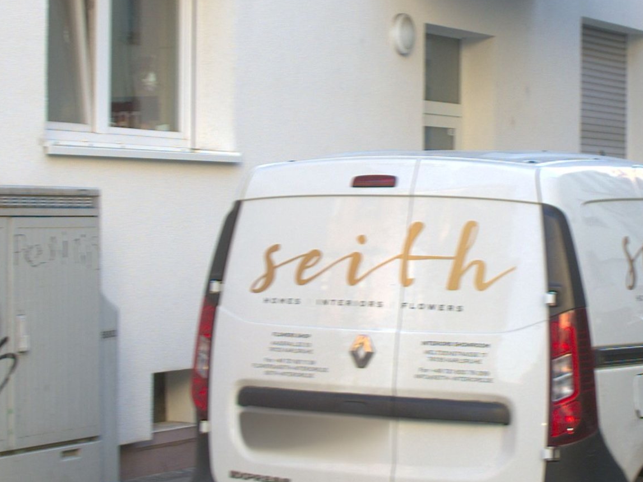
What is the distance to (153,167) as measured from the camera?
10.3m

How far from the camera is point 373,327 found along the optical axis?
22.2 ft

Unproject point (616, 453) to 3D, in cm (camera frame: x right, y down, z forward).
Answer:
(100, 71, 649)

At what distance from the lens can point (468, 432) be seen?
664 cm

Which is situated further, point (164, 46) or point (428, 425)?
point (164, 46)

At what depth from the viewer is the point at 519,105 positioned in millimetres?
14432

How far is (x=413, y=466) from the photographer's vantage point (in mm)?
6683

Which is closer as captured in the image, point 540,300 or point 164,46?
point 540,300

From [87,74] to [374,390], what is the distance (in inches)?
162

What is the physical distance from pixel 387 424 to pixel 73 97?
13.5 ft

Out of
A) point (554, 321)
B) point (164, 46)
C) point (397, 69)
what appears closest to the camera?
point (554, 321)

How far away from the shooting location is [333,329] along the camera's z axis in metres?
6.88

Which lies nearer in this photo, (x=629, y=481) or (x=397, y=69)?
(x=629, y=481)

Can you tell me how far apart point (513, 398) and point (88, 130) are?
14.4 feet

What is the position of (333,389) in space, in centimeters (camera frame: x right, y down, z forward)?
(4, 52, 681)

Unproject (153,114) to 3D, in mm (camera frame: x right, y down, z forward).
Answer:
(-1160, -872, 13273)

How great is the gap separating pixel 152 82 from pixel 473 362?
520 centimetres

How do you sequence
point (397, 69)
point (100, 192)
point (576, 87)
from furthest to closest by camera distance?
point (576, 87), point (397, 69), point (100, 192)

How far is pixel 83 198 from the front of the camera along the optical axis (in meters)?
9.05

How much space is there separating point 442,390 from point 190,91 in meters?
4.95

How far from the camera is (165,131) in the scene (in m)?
11.4

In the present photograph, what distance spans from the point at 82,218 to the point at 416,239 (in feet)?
8.74

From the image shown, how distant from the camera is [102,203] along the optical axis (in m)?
9.15
